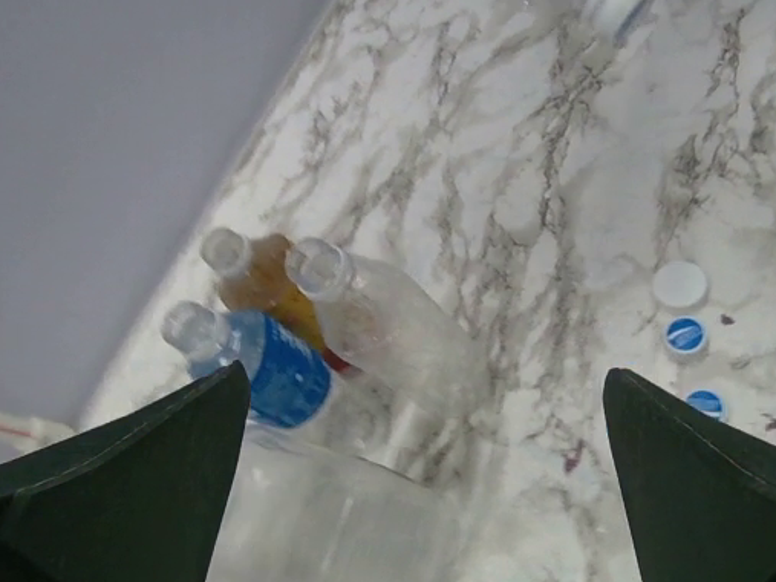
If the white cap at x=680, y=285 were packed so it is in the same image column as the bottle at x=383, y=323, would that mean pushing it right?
no
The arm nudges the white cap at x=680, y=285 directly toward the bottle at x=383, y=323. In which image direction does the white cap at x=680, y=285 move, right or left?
left
